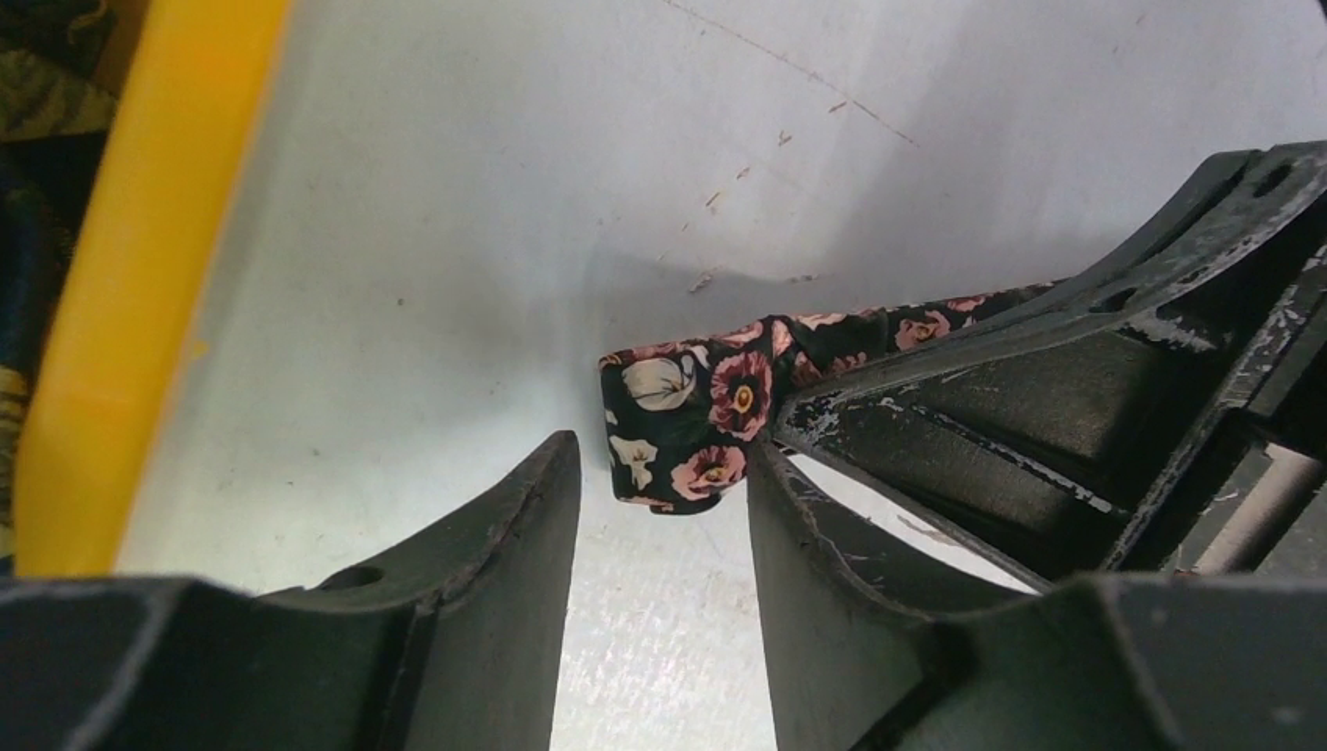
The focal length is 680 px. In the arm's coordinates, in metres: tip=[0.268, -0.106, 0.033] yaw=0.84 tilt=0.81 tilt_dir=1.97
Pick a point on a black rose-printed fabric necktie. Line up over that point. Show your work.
Black rose-printed fabric necktie: at (698, 391)
Where the gripper would land: (649, 451)
Gap right in the image ≈ 0.012 m
Gap up in the image ≈ 0.014 m
Image right, in the arm's axes = (cos(yaw), sin(yaw)) = (cos(0.84), sin(0.84)) = (0.667, 0.745)
Image up, in the arm's axes = (-sin(yaw), cos(yaw)) = (-0.745, 0.667)
Move = gap right × image right + gap up × image up = 0.012 × (0.667, 0.745) + 0.014 × (-0.745, 0.667) = (-0.002, 0.018) m
Goal = tip + move = (0.268, -0.106) + (-0.002, 0.018) = (0.266, -0.088) m
Distance to move = √((-0.002)² + 0.018²) = 0.018 m
Lined up before the move (within 0.02 m)? 0.018 < 0.02, so yes
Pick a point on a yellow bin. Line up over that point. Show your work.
Yellow bin: at (201, 46)
Where the gripper would land: (649, 451)
Gap right in the image ≈ -0.072 m
Gap up in the image ≈ 0.067 m
Image right, in the arm's axes = (cos(yaw), sin(yaw)) = (cos(0.84), sin(0.84)) = (0.667, 0.745)
Image up, in the arm's axes = (-sin(yaw), cos(yaw)) = (-0.745, 0.667)
Move = gap right × image right + gap up × image up = -0.072 × (0.667, 0.745) + 0.067 × (-0.745, 0.667) = (-0.098, -0.009) m
Goal = tip + move = (0.268, -0.106) + (-0.098, -0.009) = (0.170, -0.115) m
Distance to move = √((-0.098)² + (-0.009)²) = 0.098 m
Lined up before the move (within 0.02 m)? 0.098 ≥ 0.02, so no
